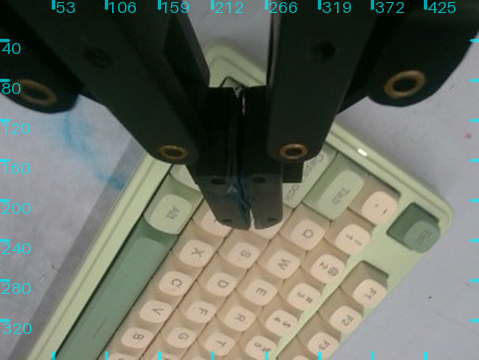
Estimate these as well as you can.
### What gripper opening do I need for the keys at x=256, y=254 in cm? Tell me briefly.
Approximately 1.6 cm.

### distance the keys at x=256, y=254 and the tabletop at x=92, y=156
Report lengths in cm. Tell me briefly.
Looks like 8.8 cm.

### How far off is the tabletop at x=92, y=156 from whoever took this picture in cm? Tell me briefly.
14.9 cm, roughly.

